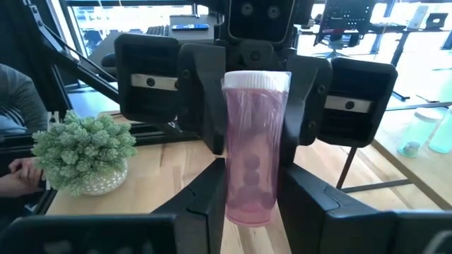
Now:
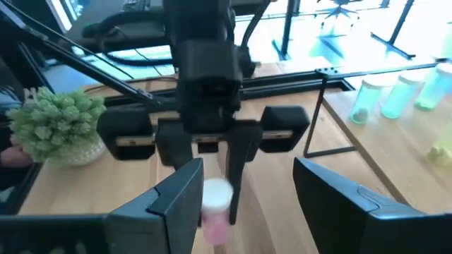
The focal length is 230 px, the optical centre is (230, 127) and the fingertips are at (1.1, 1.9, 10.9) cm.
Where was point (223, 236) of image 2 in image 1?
out of view
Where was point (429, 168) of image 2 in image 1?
out of view
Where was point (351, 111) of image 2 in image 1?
[399, 145]
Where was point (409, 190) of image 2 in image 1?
out of view
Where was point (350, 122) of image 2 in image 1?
[400, 155]
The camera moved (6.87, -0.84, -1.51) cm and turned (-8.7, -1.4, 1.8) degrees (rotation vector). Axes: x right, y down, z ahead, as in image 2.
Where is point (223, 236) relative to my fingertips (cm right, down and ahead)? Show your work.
Match in image 1: out of view, so can't triangulate
Depth ≈ 19.8 cm
Right of the camera = (x − centre x) × depth ÷ focal length = (223 − 230) × 19.8 ÷ 230 = -0.6 cm
Down from the camera = (y − centre y) × depth ÷ focal length = (236 − 127) × 19.8 ÷ 230 = 9.4 cm
Offset = (right, down, depth) − fingertips = (-0.6, 9.4, 19.8) − (1.1, 1.9, 10.9) = (-1.7, 7.5, 8.9) cm
Between the fingers? no
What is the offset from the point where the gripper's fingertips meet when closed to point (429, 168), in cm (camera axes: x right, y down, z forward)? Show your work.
Match in image 1: out of view, so can't triangulate
Depth ≈ 25.8 cm
Right of the camera ≈ 22.7 cm
Down from the camera ≈ 4.7 cm
Offset = (right, down, depth) − fingertips = (22.7, 4.7, 25.8) − (1.1, 1.9, 10.9) = (21.6, 2.8, 14.9) cm
Between the fingers? no
